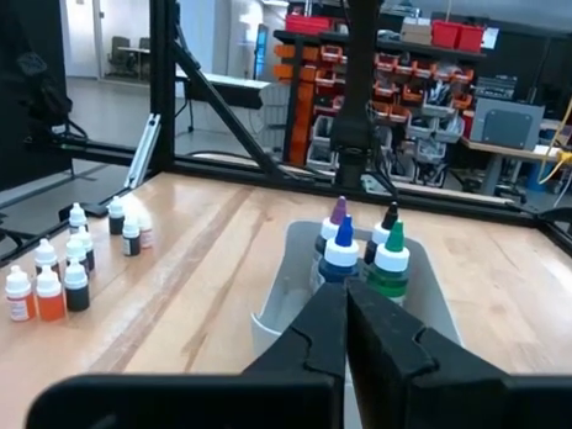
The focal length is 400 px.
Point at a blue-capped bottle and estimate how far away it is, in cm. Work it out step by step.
Location: (345, 254)
Edges: (326, 251), (357, 256)
Size in the image = √((357 − 326)² + (256 − 251)²) = 31 px
True size ≈ 2.6 cm
Distance = focal length × true size ÷ size in the image = 400 × 2.6 ÷ 31 = 33.5 cm
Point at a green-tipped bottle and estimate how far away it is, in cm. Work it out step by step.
Location: (386, 277)
Edges: (374, 256), (408, 264)
Size in the image = √((408 − 374)² + (264 − 256)²) = 35 px
True size ≈ 2.8 cm
Distance = focal length × true size ÷ size in the image = 400 × 2.8 ÷ 35 = 32.0 cm
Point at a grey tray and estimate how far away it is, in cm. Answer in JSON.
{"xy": [424, 306], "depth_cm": 33.2}
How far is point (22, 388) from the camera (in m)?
0.278
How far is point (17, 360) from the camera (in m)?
0.300
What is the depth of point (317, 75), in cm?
237.9
